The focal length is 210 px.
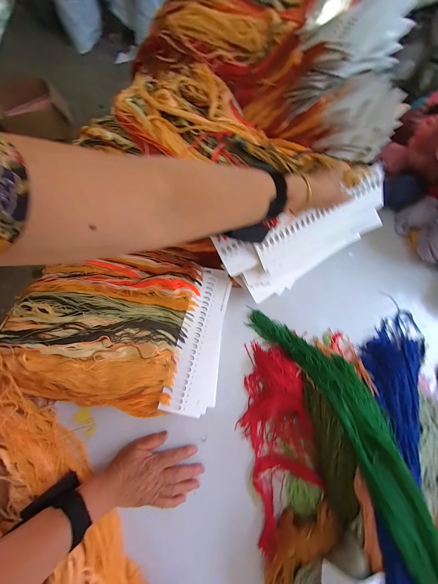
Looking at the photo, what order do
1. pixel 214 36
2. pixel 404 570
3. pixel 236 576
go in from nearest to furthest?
pixel 404 570 → pixel 236 576 → pixel 214 36

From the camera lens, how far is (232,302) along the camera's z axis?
0.484m

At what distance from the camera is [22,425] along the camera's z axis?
0.386m

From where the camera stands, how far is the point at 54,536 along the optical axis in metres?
0.270

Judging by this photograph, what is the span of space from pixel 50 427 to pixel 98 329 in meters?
0.199

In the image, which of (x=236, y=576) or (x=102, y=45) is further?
(x=102, y=45)

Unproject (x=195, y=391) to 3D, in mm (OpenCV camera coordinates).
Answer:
(-43, 184, 388)

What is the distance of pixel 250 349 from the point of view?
45.6 centimetres

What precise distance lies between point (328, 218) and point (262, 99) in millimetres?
348

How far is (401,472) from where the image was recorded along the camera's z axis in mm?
300

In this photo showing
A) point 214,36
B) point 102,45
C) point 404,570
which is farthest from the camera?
point 102,45

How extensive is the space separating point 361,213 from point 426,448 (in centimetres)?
42.3

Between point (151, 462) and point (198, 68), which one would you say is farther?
point (198, 68)

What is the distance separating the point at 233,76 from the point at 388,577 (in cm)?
90.2

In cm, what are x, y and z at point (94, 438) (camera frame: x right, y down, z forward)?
(-23.7, 27.9, 39.9)

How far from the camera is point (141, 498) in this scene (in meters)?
0.357

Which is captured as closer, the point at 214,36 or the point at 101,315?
the point at 101,315

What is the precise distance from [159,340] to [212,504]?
31.6cm

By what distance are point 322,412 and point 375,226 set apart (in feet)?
1.193

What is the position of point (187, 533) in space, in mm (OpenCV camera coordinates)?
(-55, 432, 376)

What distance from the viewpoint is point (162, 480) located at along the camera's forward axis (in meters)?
0.362

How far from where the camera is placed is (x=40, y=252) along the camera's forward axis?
0.532ft

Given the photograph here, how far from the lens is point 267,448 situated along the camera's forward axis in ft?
1.312
